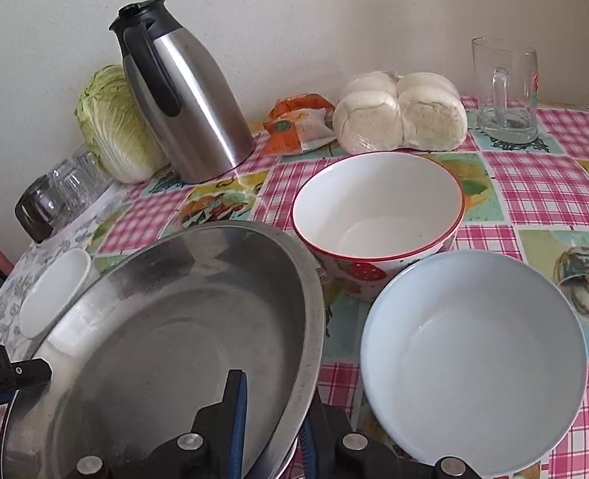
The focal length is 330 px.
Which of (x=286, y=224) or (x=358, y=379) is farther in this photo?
(x=286, y=224)

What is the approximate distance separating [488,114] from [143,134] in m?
0.485

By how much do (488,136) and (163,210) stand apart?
0.431m

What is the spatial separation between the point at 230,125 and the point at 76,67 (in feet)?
1.461

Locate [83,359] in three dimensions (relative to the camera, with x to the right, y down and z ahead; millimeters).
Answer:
(-161, 86, 197)

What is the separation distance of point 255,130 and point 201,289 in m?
0.394

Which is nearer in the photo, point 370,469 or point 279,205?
point 370,469

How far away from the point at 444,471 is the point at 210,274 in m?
0.183

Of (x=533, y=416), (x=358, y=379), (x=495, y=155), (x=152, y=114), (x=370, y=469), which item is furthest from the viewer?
(x=152, y=114)

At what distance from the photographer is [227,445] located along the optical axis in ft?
0.232

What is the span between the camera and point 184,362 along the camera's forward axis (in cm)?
17.0

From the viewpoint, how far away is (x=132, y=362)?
0.610 feet

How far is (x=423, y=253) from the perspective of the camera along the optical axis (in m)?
0.162

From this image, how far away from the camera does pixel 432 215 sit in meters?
0.227

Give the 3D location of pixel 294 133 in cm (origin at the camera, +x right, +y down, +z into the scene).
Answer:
(0.2, -13.0, 38.3)

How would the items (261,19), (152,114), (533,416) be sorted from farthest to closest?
(261,19), (152,114), (533,416)

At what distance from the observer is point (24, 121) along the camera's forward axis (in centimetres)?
61.6

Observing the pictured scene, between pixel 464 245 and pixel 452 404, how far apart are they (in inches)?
5.40

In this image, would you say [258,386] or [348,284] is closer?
[258,386]

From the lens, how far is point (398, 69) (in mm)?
468

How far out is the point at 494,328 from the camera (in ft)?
0.496

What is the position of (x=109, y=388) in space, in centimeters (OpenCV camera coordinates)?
(-12.2, 9.5, 17.3)

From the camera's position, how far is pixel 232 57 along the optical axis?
50.0 centimetres
